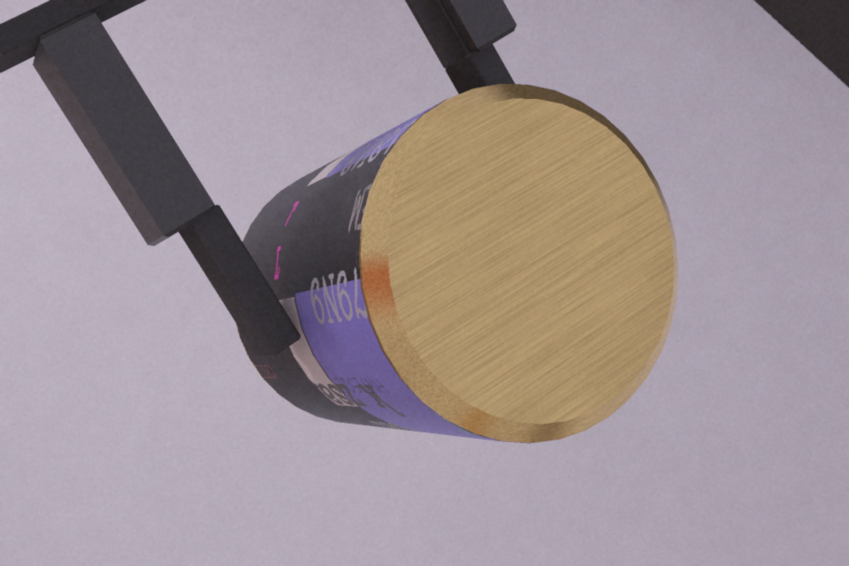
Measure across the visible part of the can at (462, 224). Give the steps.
True size: about 7.1 cm
Opposite edges: (447, 434), (473, 90)
Size in pixels = sqrt((473 - 447)^2 + (434 - 90)^2) = 345 px
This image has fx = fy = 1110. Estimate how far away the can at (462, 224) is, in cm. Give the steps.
Distance from the camera = focal length * true size / size in pixels = 1110 * 7.1 / 345 = 22.8 cm
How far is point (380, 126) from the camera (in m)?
0.674
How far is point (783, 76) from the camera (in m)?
0.686
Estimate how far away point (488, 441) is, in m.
0.606
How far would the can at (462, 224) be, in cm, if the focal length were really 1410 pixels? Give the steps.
Distance from the camera = focal length * true size / size in pixels = 1410 * 7.1 / 345 = 29.0 cm
